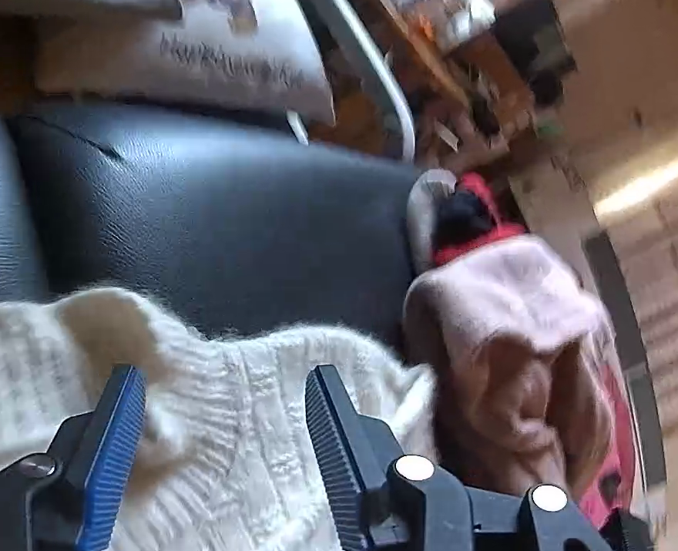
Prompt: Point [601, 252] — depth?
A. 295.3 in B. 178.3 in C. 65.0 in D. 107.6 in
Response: D.

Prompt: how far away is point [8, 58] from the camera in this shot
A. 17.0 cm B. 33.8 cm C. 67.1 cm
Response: B.

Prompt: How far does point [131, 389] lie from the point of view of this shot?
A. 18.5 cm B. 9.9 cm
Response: B.

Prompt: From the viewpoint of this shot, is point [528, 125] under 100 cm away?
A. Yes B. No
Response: B.

